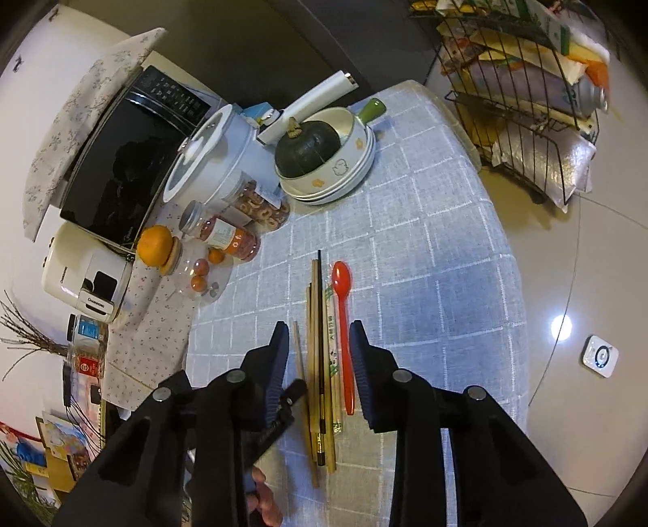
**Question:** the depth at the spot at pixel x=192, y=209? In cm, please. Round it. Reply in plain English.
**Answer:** The distance from the camera to the spot at pixel x=192, y=209 is 35 centimeters.

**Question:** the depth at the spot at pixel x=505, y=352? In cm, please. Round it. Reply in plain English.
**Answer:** The distance from the camera to the spot at pixel x=505, y=352 is 18 centimeters.

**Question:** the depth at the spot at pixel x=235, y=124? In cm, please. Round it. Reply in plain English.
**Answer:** The distance from the camera to the spot at pixel x=235, y=124 is 37 centimeters.

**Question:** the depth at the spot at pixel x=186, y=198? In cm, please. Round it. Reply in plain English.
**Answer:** The distance from the camera to the spot at pixel x=186, y=198 is 39 centimeters.

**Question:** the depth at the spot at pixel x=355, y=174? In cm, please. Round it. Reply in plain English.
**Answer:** The distance from the camera to the spot at pixel x=355, y=174 is 33 centimeters.

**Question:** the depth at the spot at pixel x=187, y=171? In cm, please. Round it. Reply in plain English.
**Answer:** The distance from the camera to the spot at pixel x=187, y=171 is 36 centimeters.

